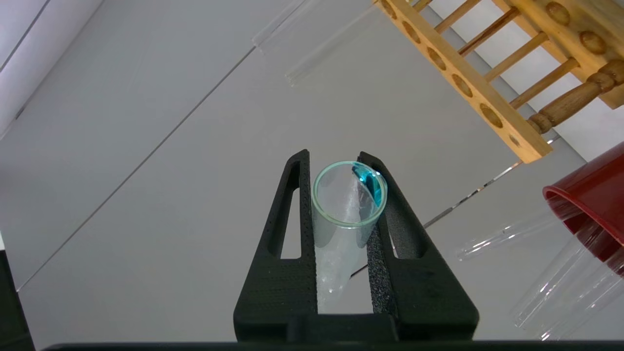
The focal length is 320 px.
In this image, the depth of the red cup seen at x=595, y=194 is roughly 7in.
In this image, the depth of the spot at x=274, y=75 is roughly 21in.
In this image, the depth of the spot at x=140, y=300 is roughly 24in.
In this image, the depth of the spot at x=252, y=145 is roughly 21in.
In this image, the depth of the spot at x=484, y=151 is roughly 16in.
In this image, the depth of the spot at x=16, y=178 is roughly 30in.
